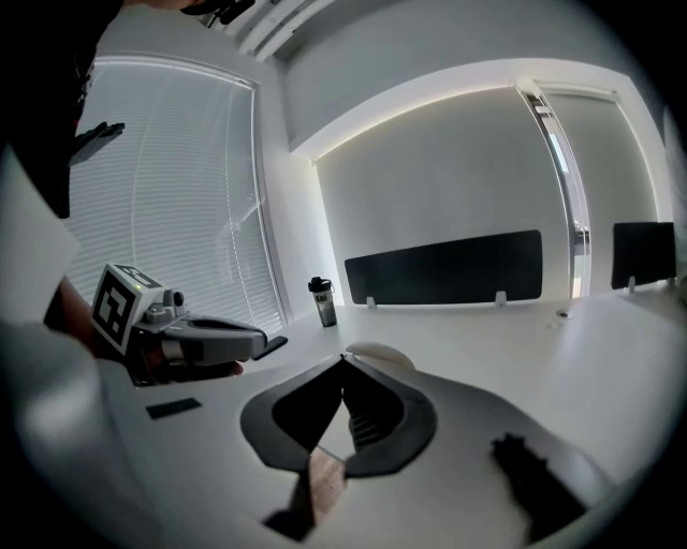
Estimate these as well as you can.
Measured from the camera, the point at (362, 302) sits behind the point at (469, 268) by 299 mm.
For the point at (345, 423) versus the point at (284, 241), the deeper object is the point at (284, 241).
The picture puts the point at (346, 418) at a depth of 238 mm.
